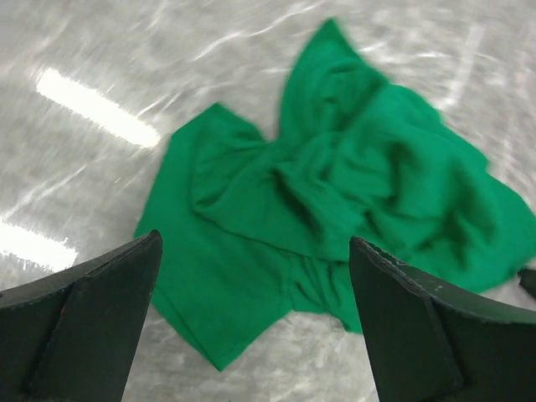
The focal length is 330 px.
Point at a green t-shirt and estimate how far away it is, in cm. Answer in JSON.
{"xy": [255, 217], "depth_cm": 25.4}
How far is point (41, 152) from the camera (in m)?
0.202
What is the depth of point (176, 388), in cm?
24.8
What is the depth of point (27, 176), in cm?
20.0
